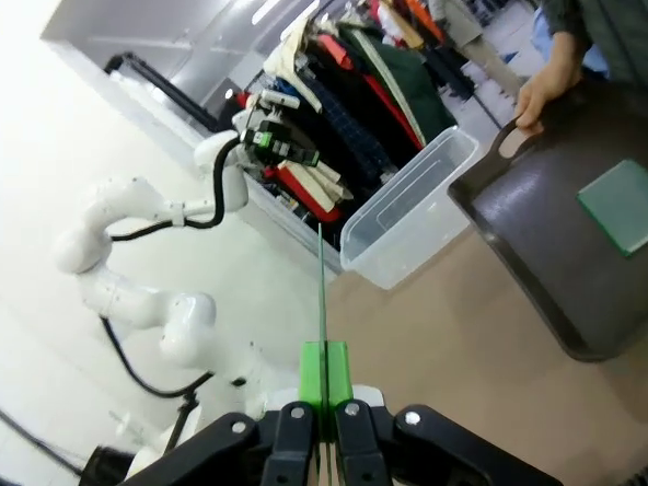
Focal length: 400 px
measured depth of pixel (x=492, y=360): 0.4 m
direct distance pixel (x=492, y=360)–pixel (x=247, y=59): 6.5 m
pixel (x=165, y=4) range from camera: 2.5 m
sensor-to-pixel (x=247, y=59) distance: 5.9 m
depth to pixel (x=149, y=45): 2.9 m
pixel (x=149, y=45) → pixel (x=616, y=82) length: 3.4 m
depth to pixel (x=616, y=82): 0.4 m
